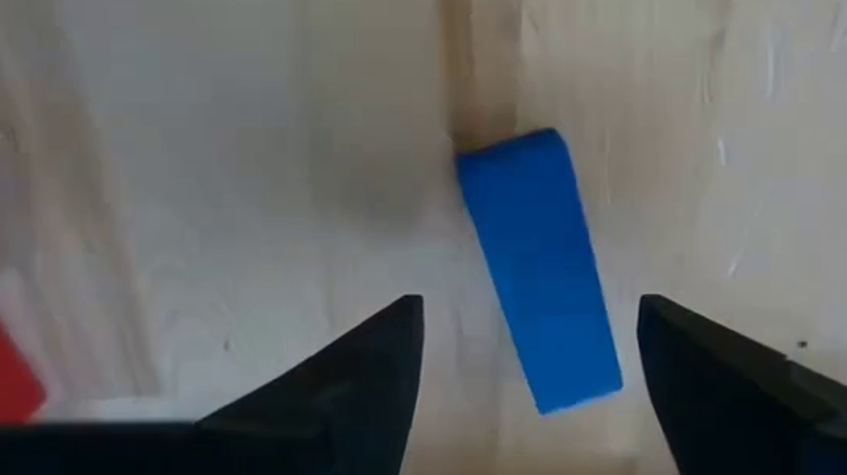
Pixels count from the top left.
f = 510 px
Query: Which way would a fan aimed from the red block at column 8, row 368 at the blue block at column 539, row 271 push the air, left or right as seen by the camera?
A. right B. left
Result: A.
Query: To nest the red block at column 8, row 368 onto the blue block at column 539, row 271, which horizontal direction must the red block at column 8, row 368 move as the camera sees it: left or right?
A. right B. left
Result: A.
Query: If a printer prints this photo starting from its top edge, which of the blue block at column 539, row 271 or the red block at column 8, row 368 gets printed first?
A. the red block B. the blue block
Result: B.
